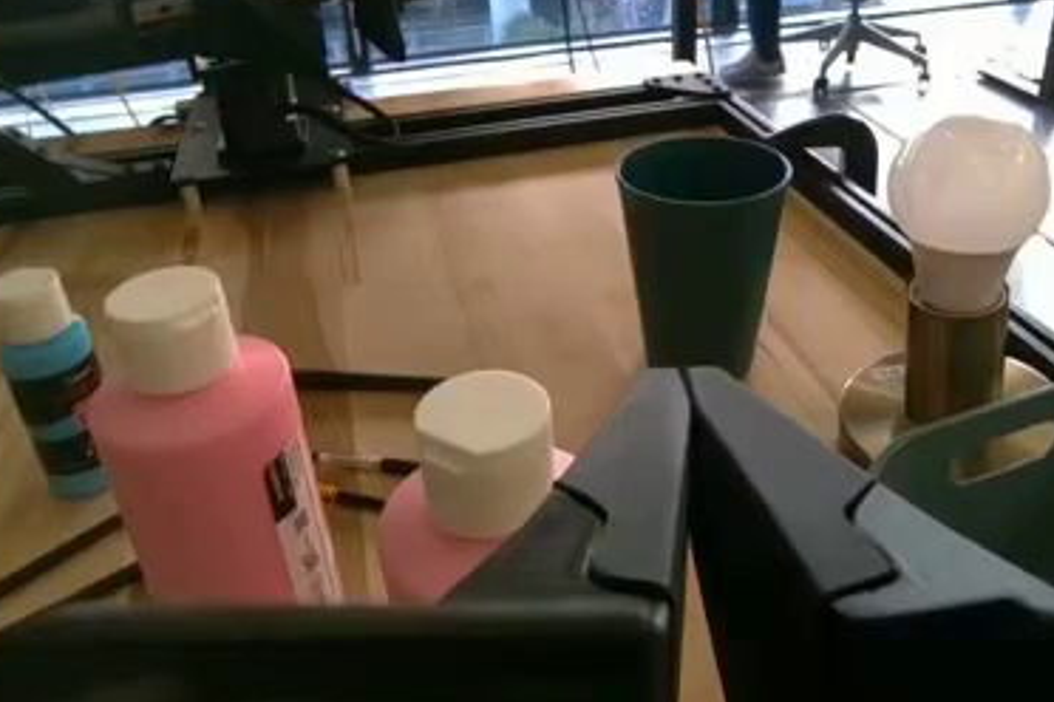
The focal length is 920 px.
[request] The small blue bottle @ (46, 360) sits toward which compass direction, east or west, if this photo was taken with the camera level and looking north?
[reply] west
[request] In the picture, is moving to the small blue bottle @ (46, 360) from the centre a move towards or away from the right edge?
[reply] away from
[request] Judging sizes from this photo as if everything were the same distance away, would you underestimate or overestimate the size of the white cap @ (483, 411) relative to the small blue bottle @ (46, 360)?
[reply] overestimate
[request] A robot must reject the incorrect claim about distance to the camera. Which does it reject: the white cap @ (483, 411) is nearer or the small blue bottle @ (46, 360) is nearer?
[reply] the small blue bottle is nearer
